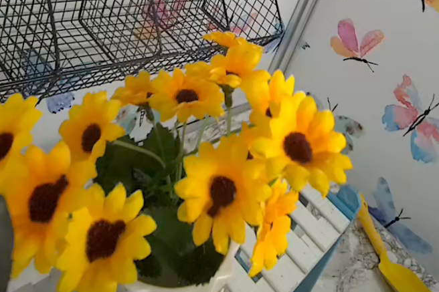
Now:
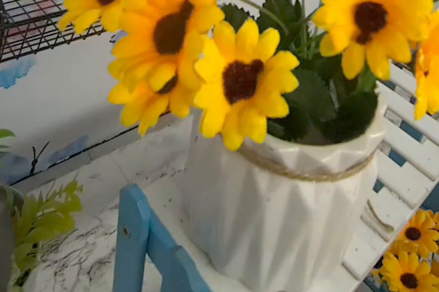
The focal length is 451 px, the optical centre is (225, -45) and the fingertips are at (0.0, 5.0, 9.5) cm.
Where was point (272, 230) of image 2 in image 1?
out of view
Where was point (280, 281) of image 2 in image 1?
out of view
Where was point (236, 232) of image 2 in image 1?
out of view
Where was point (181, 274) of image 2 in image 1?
out of view
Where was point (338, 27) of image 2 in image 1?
[195, 198]
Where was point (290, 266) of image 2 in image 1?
out of view
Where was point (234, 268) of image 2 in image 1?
out of view
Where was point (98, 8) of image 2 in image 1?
out of view
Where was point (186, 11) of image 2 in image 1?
[61, 186]
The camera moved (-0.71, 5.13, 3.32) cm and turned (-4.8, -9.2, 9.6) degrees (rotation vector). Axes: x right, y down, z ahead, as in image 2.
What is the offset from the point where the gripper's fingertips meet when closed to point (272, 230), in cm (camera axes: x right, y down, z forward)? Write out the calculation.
In image 1: out of view, so can't triangulate
Estimated depth: about 18.9 cm
Right of the camera: about 2.0 cm
Down from the camera: about 10.8 cm
Offset = (right, down, depth) - fingertips = (2.0, 10.8, 18.9) - (0.0, 5.0, 9.5) = (2.0, 5.8, 9.4) cm
Is that point where the fingertips would close? no
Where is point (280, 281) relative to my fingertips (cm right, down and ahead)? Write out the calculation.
In image 1: out of view, so can't triangulate
Estimated depth: about 20.1 cm
Right of the camera: about 2.4 cm
Down from the camera: about 13.6 cm
Offset = (right, down, depth) - fingertips = (2.4, 13.6, 20.1) - (0.0, 5.0, 9.5) = (2.4, 8.6, 10.6) cm
Is that point where the fingertips would close? no
